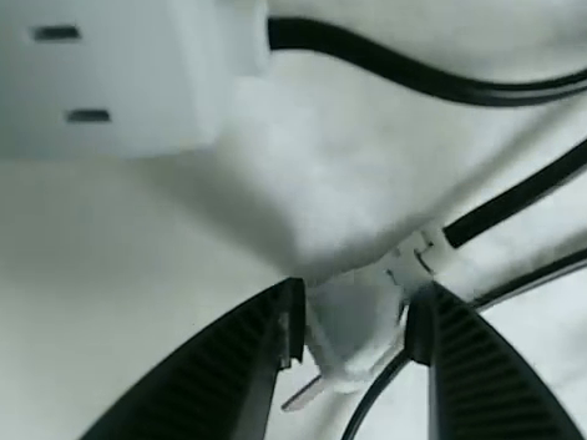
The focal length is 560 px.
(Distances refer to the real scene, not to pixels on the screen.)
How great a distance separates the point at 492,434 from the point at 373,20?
0.065m

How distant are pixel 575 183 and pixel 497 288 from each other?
0.029 metres

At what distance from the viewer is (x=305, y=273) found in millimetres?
119

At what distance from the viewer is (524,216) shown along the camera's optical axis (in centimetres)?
10.4

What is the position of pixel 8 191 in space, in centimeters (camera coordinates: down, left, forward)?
(-0.5, 5.4, 11.3)

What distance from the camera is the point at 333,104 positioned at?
93 mm

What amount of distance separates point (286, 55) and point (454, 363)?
0.060m

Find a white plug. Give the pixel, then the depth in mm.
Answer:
(347, 330), 117 mm

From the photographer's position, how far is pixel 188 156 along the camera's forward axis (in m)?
0.103

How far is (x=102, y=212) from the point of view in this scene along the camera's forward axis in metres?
0.114

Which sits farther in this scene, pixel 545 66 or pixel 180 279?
pixel 180 279

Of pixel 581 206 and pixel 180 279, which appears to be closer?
pixel 581 206

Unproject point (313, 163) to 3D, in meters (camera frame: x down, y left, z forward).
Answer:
(-0.010, -0.004, 0.101)

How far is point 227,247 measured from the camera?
11.7 centimetres

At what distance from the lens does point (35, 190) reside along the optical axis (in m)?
0.112

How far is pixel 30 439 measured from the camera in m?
0.174

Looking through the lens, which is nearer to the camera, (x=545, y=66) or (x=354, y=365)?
(x=545, y=66)

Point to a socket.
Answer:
(74, 51)

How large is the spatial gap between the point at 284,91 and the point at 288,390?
0.276 feet
